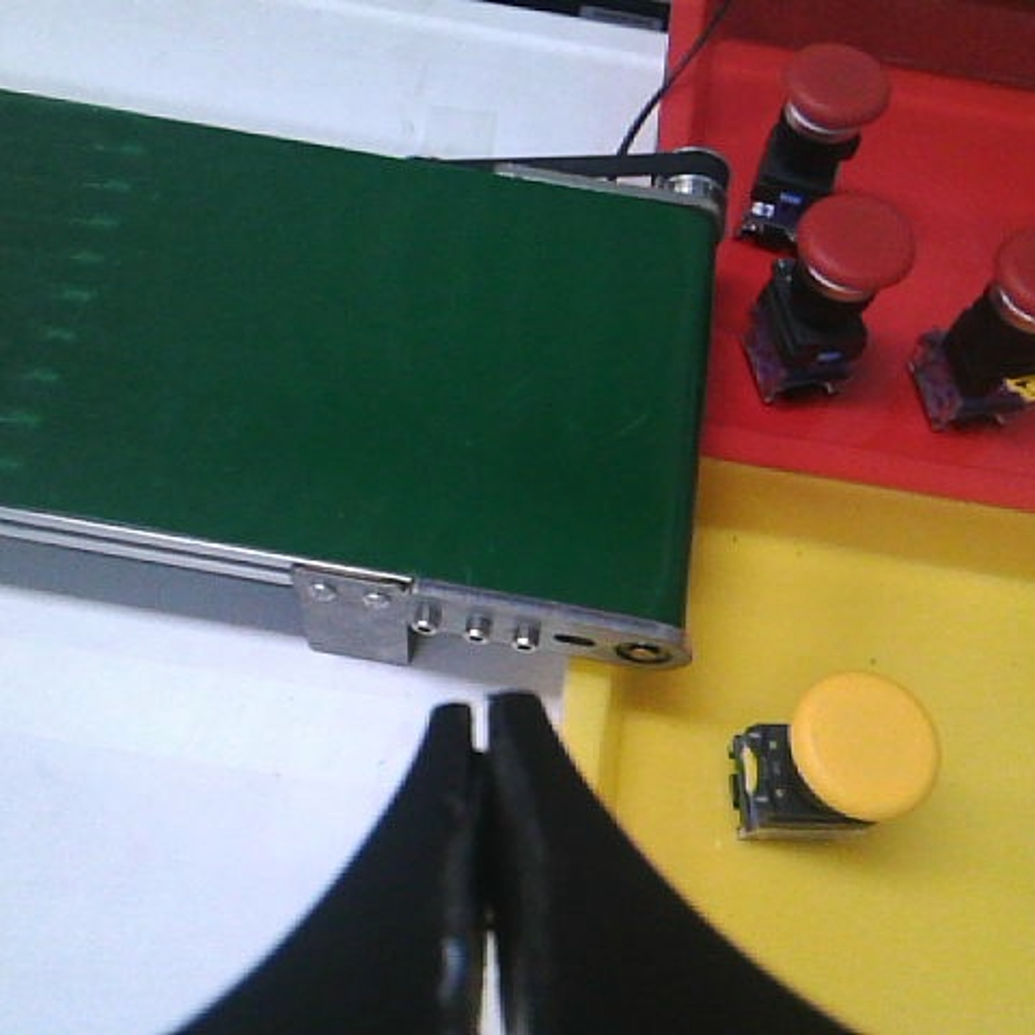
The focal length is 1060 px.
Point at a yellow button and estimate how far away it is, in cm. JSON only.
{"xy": [863, 742], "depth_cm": 27.1}
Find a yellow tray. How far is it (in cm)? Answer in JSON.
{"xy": [1008, 906], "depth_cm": 32.8}
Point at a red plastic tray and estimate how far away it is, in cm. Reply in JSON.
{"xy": [980, 160], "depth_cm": 46.5}
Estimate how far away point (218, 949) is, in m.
0.314
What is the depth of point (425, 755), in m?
0.099
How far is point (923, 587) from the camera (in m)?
0.374
